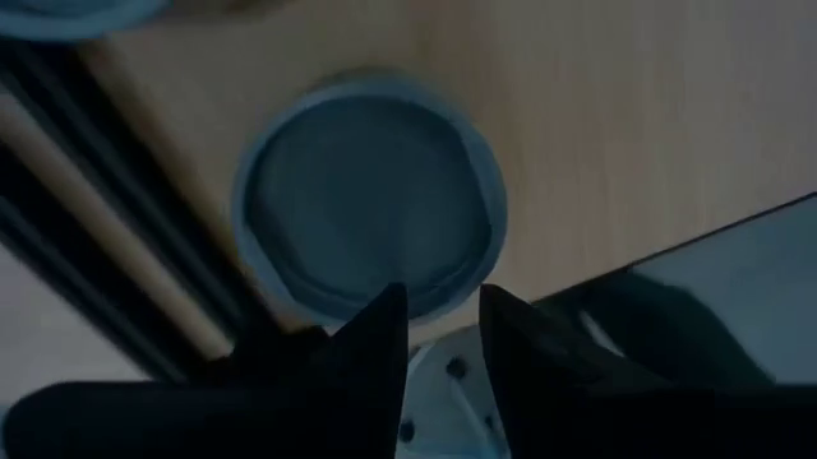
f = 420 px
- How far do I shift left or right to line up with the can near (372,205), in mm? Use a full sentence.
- Lining my fingers up with the can near (372,205) takes a sideways move of 24 millimetres to the left.
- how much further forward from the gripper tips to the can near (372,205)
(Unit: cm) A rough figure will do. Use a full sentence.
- Moving straight along its axis, the tool tip reaches the level of the can near (372,205) after 4 centimetres.
